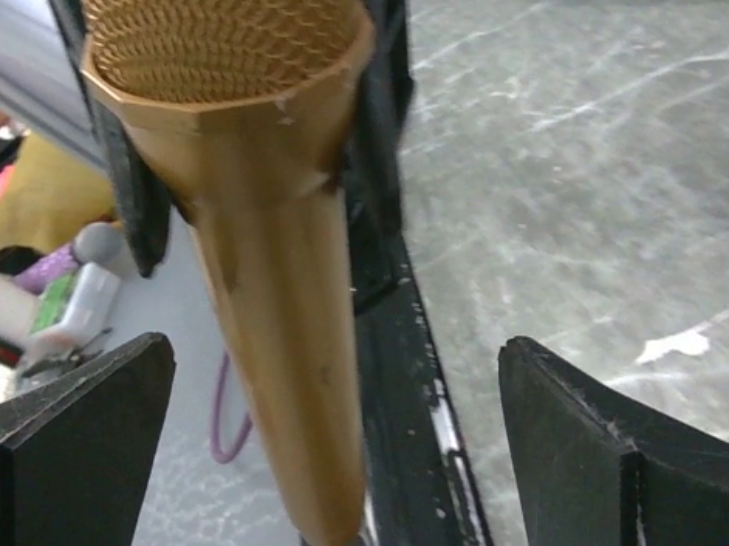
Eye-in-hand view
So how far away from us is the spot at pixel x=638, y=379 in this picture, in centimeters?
about 32.5 cm

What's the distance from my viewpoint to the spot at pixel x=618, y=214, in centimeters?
about 38.2 cm

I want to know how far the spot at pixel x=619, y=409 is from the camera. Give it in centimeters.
about 9.8 cm

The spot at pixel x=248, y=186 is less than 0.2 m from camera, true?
yes

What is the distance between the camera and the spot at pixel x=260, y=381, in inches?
about 6.3 in

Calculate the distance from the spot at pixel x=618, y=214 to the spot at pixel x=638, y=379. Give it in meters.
about 0.103 m

